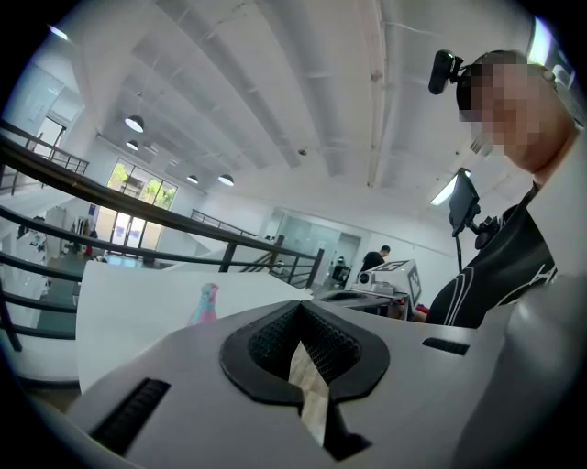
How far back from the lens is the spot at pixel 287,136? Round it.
I'd estimate 349 cm.
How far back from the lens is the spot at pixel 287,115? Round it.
I'd estimate 275 cm.
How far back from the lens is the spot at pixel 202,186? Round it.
I'd estimate 610 cm.
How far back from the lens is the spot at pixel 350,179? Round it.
I'd estimate 415 cm.
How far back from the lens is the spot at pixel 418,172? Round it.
I'd estimate 262 cm.
